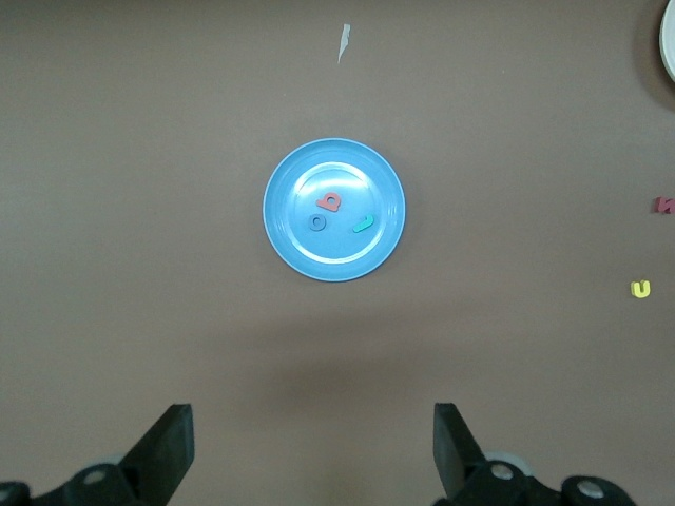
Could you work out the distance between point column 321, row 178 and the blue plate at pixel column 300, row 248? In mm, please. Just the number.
104

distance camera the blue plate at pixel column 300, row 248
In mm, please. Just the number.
590

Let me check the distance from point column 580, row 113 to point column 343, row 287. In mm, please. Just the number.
424

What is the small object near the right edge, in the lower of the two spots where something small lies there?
It is a yellow letter U.

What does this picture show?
A blue plate holding three small colored letters sits on a plain brownish-grey surface, with two more letters and the edge of a white round object at the right and dark gripper parts at the bottom.

